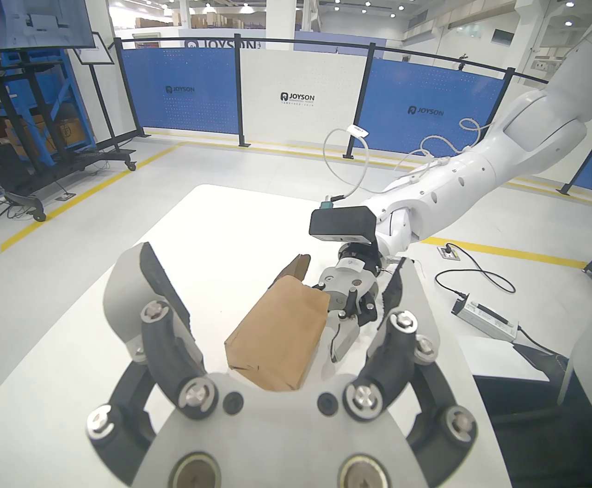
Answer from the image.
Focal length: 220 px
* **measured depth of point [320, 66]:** 2.29 meters.
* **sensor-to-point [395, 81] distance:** 2.27 meters.
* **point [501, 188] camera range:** 2.41 meters.
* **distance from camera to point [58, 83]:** 1.84 meters.
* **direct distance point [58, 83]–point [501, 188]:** 4.75 meters.
